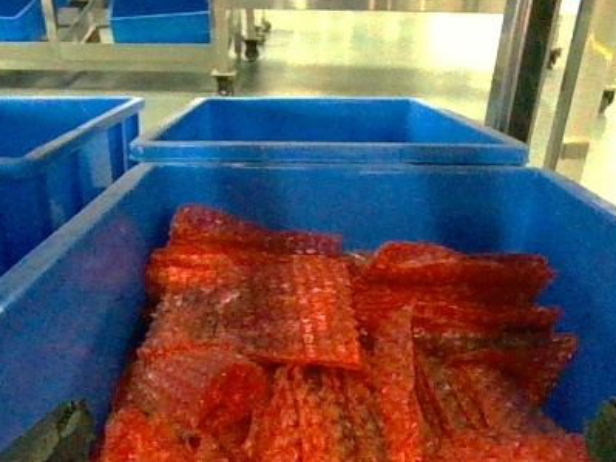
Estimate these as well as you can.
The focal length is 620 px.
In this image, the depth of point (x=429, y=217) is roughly 55.0 cm.
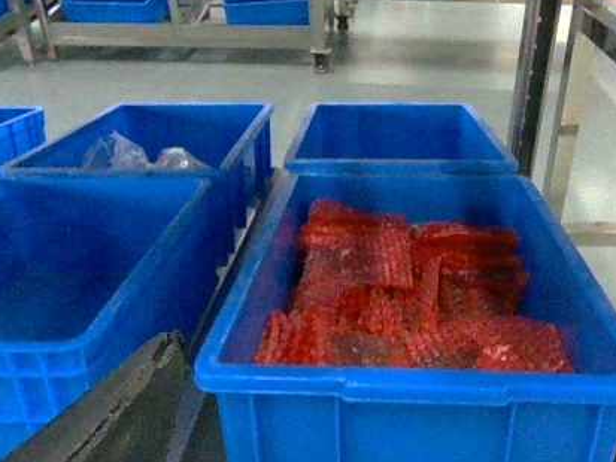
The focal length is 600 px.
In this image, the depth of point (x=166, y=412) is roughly 9.6 cm.
